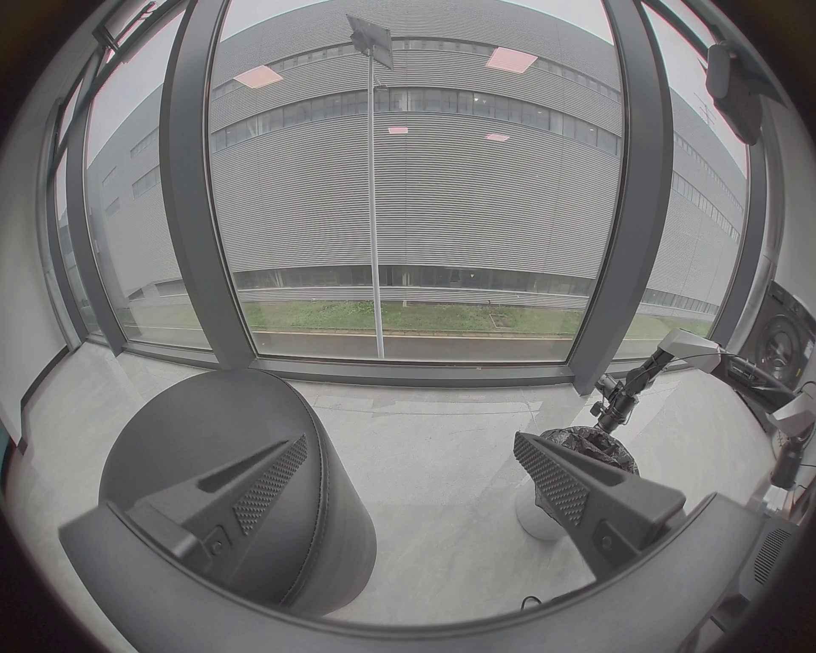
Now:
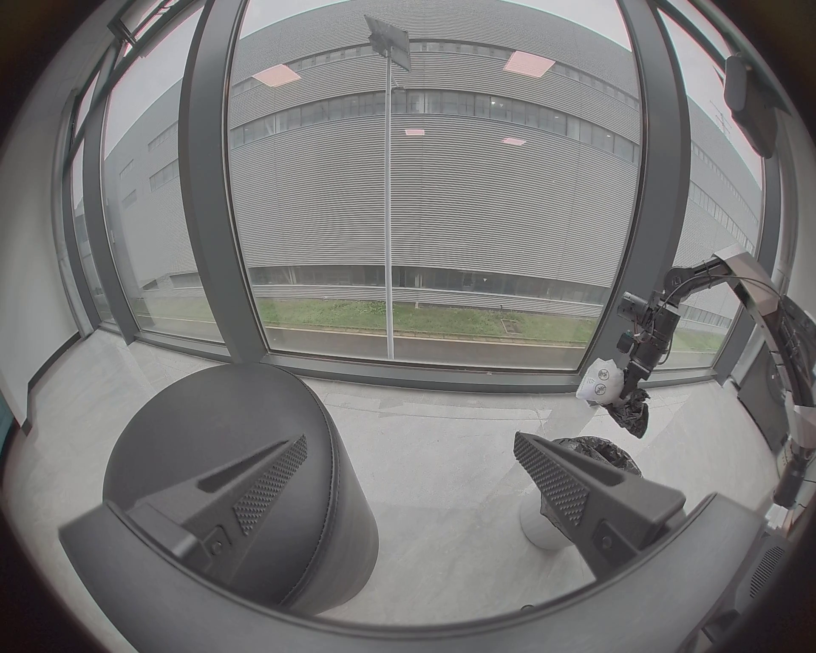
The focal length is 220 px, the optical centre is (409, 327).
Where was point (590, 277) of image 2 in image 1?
[576, 269]
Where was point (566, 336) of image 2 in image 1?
[554, 328]
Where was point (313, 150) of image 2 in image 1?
[296, 151]
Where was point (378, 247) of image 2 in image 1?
[365, 247]
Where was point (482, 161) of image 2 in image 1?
[465, 157]
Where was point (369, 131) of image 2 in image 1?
[352, 130]
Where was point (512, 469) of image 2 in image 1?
[506, 463]
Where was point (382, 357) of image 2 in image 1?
[372, 357]
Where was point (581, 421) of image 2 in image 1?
[572, 411]
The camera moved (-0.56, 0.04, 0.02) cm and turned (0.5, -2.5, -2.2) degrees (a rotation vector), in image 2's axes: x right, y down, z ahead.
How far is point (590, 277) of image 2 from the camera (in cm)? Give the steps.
In image 1: (576, 269)
Lens distortion: too large to triangulate
Depth by eye: about 59.6 cm
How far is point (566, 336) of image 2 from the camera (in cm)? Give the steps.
In image 1: (554, 328)
Lens distortion: too large to triangulate
Depth by eye: about 72.0 cm
